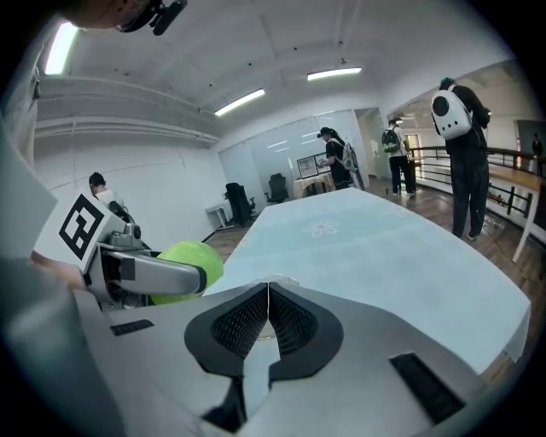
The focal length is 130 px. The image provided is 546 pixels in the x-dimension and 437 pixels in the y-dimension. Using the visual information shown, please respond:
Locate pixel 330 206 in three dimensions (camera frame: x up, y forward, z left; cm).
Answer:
(6.4, 70.8, -33.5)

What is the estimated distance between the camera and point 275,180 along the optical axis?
3.541m

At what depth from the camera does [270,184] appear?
3588 millimetres

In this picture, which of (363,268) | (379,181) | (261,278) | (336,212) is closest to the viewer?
(363,268)

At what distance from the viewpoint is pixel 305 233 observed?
1.719 feet

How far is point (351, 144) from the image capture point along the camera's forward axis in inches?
122.63

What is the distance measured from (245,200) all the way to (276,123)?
2471 mm

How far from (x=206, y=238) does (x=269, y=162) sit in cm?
275.9

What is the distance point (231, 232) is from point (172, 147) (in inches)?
101.83

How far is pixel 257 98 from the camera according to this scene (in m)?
2.994

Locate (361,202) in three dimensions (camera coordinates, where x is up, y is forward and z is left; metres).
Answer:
(0.083, 0.619, -0.481)

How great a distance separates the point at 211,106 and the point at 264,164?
2.283 meters

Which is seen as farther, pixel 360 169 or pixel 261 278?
pixel 360 169

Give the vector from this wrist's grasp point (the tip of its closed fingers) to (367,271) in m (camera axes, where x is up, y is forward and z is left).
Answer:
(-0.073, 0.143, -0.228)

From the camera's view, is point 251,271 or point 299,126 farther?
point 299,126

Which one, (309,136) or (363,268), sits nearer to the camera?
(363,268)

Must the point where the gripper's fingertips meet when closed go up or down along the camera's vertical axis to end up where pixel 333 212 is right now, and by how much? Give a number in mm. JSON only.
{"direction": "up", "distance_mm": 84}

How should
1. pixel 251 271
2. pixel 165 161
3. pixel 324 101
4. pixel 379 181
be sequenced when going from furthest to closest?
pixel 379 181, pixel 324 101, pixel 165 161, pixel 251 271

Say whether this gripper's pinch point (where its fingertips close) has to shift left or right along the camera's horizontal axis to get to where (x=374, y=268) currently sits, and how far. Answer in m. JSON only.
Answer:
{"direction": "right", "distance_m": 0.247}

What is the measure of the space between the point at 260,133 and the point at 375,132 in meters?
3.751

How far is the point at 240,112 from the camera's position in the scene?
3.203 metres

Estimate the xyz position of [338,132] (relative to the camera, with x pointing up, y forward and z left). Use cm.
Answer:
(246.2, 308.6, -188.7)

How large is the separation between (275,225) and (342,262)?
437 millimetres

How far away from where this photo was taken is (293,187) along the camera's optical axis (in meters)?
3.770

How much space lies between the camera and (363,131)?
132.05 inches

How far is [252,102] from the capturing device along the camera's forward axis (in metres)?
3.055

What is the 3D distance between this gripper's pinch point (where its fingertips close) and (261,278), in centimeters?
24.6
